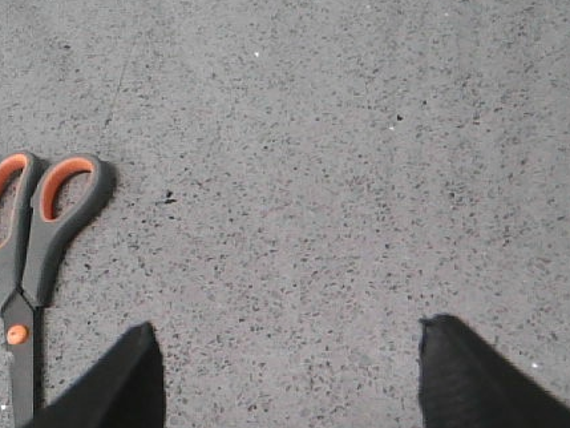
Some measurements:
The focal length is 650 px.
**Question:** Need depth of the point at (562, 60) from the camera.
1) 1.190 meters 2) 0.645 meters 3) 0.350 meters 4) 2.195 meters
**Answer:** 3)

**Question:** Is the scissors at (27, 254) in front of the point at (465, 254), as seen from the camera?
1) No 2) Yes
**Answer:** 1)

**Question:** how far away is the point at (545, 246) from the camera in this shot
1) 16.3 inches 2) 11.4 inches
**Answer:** 2)

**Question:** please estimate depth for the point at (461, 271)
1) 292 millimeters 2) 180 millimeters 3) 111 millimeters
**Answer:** 1)

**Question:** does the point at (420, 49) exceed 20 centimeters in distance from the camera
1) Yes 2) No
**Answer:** 1)

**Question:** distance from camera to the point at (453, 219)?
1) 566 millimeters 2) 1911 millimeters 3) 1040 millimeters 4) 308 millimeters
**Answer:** 4)

